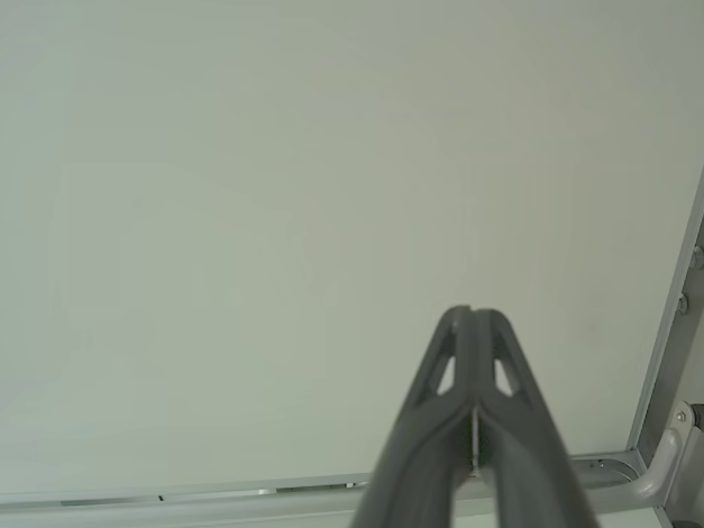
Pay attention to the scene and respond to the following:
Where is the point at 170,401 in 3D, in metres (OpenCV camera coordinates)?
(-0.275, 0.214, 0.911)

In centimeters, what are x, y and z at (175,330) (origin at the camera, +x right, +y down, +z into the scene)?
(-24.5, 9.6, 84.2)

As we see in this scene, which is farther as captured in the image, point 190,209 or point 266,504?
point 266,504

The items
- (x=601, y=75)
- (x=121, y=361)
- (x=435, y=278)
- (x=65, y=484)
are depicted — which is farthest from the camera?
(x=65, y=484)

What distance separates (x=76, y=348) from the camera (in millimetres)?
863

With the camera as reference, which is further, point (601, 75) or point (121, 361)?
point (121, 361)

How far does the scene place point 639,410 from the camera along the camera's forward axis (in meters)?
0.899

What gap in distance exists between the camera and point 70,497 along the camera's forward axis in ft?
3.376

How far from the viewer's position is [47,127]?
2.320 feet

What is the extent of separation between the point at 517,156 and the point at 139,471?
80.2cm

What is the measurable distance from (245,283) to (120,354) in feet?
0.731

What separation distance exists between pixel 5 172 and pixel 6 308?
20.3 cm

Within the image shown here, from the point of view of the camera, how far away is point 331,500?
922mm

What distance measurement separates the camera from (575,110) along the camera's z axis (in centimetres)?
65.6

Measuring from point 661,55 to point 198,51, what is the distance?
0.540 meters

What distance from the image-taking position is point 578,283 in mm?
777

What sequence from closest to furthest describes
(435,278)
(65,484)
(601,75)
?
(601,75) → (435,278) → (65,484)

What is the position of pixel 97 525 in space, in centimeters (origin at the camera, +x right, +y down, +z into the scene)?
(-39.3, 41.0, 92.8)

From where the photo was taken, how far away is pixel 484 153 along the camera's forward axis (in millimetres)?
693

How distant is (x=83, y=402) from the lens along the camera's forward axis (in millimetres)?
917

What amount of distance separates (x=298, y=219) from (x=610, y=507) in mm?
666

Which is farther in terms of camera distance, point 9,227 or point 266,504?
point 266,504

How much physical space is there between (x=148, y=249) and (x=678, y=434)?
0.807 meters
